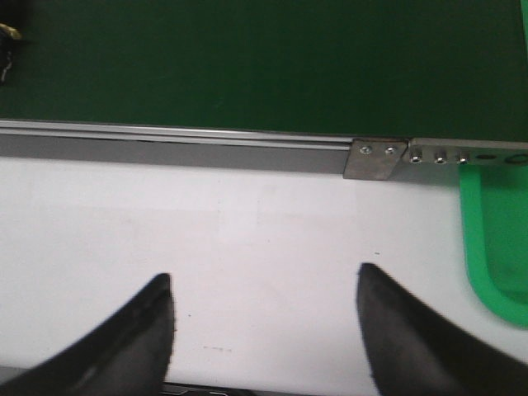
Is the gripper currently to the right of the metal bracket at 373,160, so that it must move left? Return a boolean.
false
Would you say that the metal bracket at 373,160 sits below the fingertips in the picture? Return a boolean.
false
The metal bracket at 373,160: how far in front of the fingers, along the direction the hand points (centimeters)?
17.4
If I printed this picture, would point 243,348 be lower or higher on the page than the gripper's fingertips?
lower
